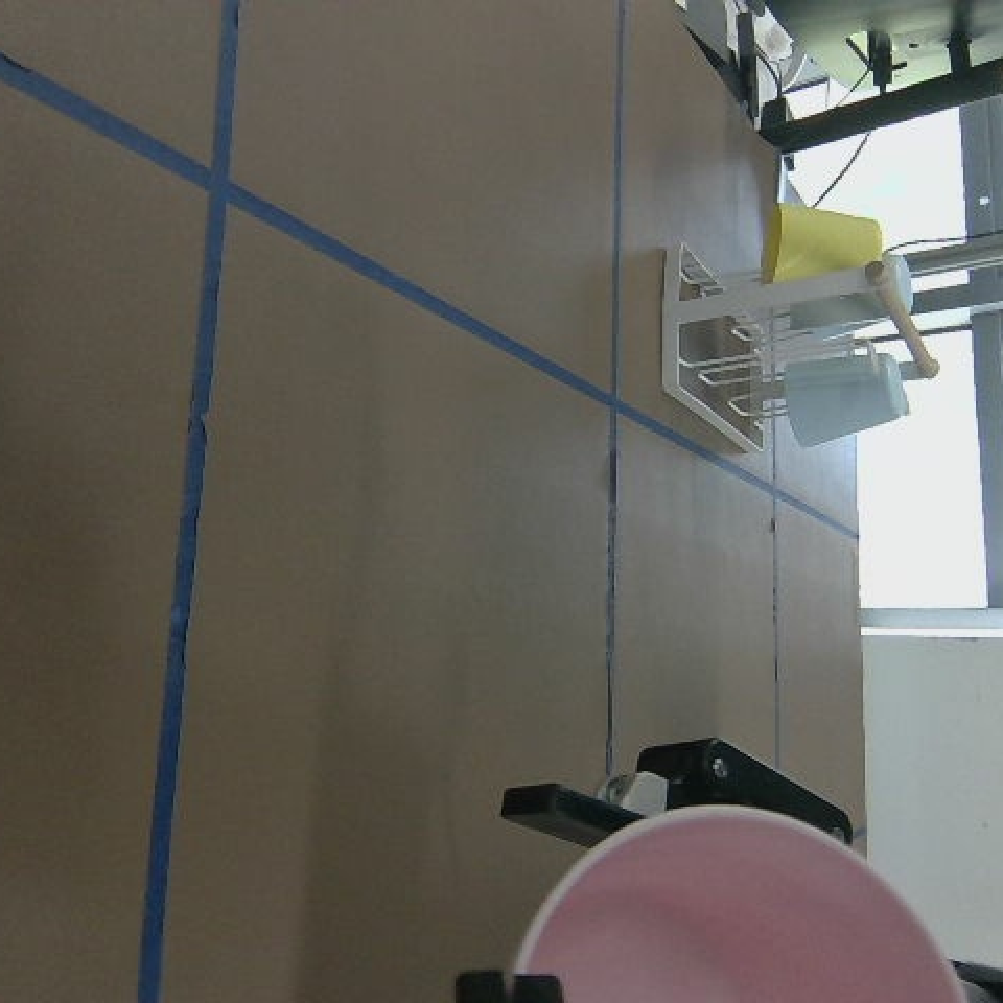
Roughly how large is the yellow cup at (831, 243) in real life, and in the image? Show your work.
Physical size ≈ 8.9 cm
Opposite edges: (765, 243), (882, 243)
Size in pixels = 882 − 765 = 117 px
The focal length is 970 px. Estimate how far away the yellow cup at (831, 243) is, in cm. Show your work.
Depth = focal length × physical size ÷ size in pixels = 970 × 8.9 ÷ 117 = 73.8 cm
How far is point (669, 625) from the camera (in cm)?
79.6
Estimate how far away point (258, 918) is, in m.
0.412
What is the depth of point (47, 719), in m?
0.338
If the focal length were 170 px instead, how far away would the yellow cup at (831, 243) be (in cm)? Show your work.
Depth = focal length × physical size ÷ size in pixels = 170 × 8.9 ÷ 117 = 12.9 cm
